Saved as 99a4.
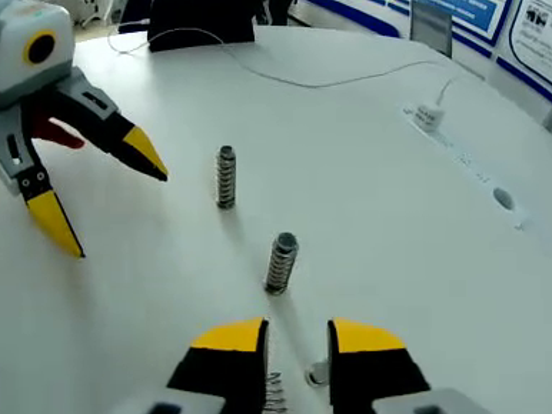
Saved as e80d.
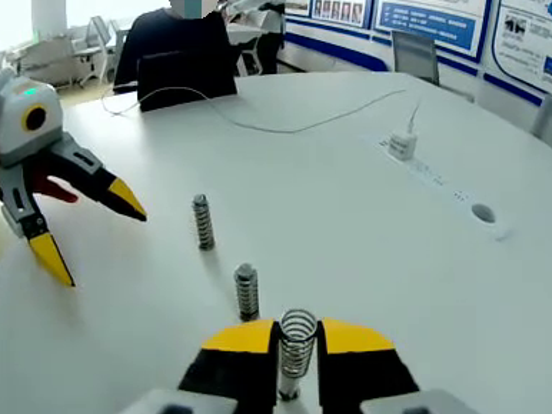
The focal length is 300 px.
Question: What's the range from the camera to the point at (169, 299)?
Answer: approximately 23.6 centimetres

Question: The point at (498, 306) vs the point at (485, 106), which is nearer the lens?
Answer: the point at (498, 306)

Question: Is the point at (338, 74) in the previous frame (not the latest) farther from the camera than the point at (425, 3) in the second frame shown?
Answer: no

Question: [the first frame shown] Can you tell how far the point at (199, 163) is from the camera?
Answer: approximately 29.0 centimetres

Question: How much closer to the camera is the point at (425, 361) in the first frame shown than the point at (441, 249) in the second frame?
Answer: 11.3 centimetres

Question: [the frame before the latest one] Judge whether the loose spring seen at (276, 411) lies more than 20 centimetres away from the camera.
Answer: no

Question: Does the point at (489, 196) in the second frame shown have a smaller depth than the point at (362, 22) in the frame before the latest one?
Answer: yes

